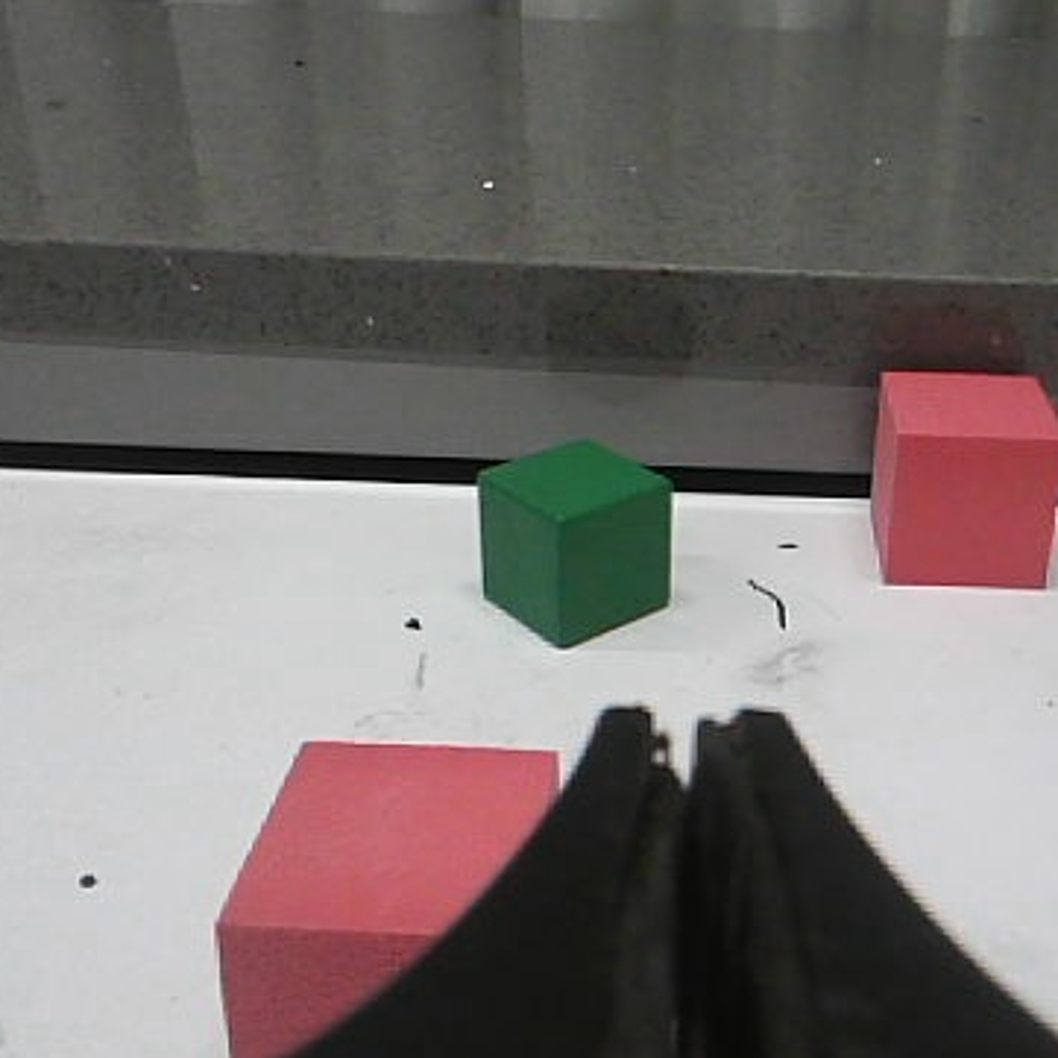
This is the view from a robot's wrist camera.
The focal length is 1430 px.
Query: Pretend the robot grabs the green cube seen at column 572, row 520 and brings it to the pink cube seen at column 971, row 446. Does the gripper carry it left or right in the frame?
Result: right
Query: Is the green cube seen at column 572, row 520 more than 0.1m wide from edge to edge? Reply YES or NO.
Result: NO.
